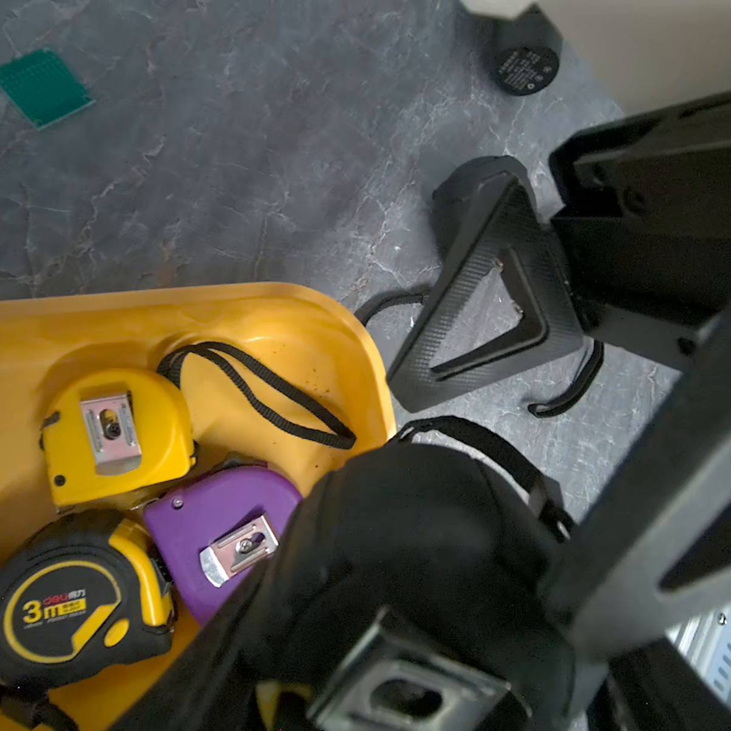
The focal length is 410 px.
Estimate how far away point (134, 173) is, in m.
0.218
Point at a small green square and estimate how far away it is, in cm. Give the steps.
Pixel: (38, 82)
Edge pixels: (18, 107), (67, 67)
Size in the image = √((67 - 18)² + (107 - 67)²) = 63 px
Physical size ≈ 3.0 cm
Distance from the camera = focal length × physical size / size in the image = 410 × 3.0 / 63 = 19.5 cm
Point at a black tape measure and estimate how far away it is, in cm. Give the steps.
Pixel: (75, 613)
Edge pixels: (46, 527), (94, 675)
Size in the image = √((94 - 46)² + (675 - 527)²) = 156 px
Physical size ≈ 6.2 cm
Distance from the camera = focal length × physical size / size in the image = 410 × 6.2 / 156 = 16.3 cm
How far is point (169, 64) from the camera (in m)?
0.227
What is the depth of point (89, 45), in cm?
21.3
